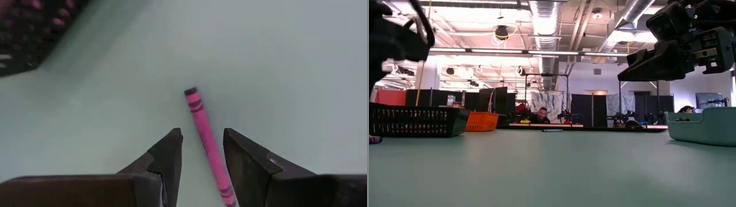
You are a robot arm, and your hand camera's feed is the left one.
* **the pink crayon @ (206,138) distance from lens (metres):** 0.10
